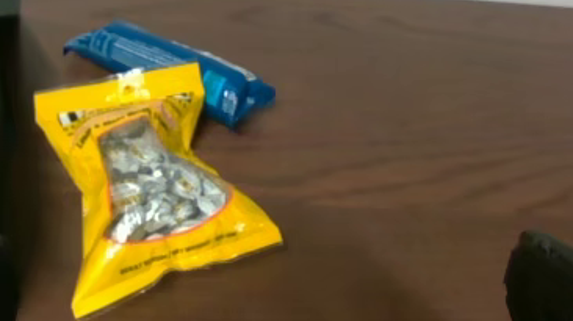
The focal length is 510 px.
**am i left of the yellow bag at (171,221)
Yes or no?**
No

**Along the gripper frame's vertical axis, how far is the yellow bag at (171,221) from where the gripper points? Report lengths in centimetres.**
Down: 10.5 cm

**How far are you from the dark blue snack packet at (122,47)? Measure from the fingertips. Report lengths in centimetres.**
33.5 cm

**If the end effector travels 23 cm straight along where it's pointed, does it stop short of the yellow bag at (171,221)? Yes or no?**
No

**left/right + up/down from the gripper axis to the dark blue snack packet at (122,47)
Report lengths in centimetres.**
Left: 11.0 cm and down: 6.8 cm

